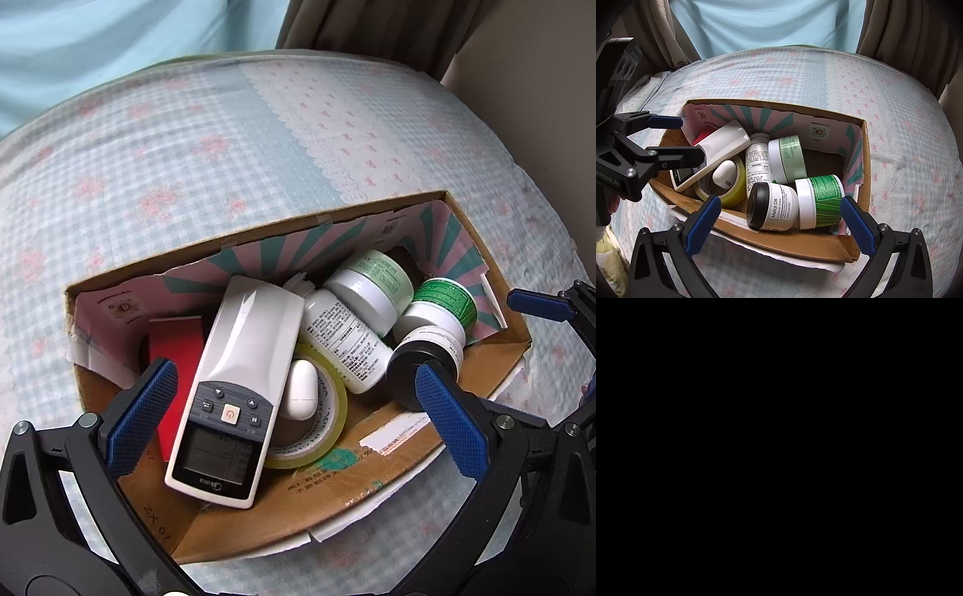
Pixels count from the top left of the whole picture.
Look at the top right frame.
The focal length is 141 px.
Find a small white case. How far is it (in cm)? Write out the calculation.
Pixel: (724, 173)
Edges: (717, 167), (735, 180)
Apparent size = √((735 − 717)² + (180 − 167)²) = 22 px
Physical size ≈ 3.2 cm
Distance from the camera = focal length × physical size ÷ apparent size = 141 × 3.2 ÷ 22 = 20.5 cm
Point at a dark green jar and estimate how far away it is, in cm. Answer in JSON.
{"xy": [822, 199], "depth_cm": 14.4}
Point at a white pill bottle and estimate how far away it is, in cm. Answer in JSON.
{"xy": [757, 165], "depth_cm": 18.8}
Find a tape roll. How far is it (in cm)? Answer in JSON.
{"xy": [736, 190], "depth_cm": 18.7}
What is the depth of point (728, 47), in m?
0.680
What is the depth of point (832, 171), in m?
0.219
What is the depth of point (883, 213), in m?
0.176
